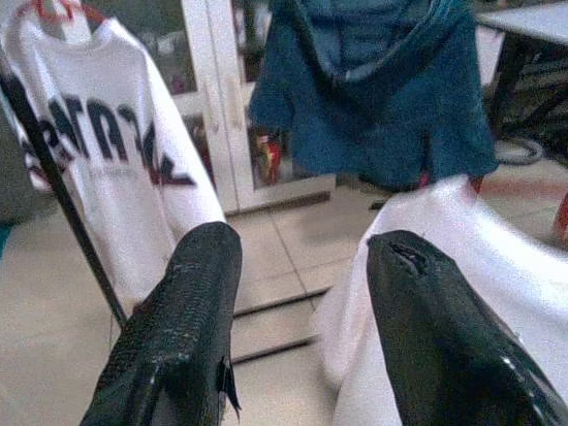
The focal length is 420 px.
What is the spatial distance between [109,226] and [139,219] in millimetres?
79

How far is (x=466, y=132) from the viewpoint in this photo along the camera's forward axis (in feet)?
2.378

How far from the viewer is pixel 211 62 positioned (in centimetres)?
109.1

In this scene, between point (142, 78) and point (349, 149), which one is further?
point (349, 149)

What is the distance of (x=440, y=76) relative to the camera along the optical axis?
27.49 inches

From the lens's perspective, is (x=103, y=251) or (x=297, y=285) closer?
(x=103, y=251)

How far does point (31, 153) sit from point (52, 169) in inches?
2.86

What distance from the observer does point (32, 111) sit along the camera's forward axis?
61.4cm

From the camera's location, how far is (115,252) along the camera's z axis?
31.57 inches

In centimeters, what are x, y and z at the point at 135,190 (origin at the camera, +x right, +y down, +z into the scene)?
(-24.3, -3.7, 68.2)

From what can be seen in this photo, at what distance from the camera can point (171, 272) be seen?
7.7 cm

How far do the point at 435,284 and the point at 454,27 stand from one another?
2.239 feet

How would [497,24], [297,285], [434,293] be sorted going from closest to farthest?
1. [434,293]
2. [497,24]
3. [297,285]

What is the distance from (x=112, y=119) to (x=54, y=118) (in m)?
0.119

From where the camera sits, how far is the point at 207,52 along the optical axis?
3.530 feet

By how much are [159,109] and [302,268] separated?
0.821 meters

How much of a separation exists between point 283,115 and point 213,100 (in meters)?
0.363

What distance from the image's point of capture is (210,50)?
3.534ft

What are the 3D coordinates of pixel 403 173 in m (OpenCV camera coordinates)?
(0.229, -0.075, 0.821)

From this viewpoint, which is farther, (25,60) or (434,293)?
(25,60)

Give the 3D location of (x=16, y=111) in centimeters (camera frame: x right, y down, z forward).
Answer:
(-39.2, -14.8, 60.2)

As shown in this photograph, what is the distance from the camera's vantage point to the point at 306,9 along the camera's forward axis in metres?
0.722

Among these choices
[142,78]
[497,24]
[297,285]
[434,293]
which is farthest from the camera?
[297,285]
